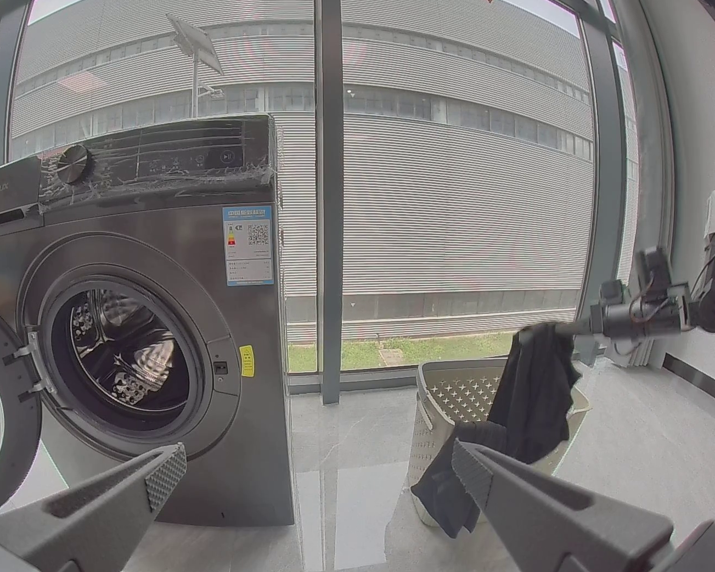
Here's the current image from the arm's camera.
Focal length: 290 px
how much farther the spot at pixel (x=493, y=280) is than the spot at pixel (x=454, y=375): 556 mm.
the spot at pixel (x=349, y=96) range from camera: 939 mm.
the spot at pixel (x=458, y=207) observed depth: 1145 mm.
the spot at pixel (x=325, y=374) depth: 1024 mm.
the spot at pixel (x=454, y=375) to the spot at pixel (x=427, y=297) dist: 530 mm.
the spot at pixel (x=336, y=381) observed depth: 1044 mm.
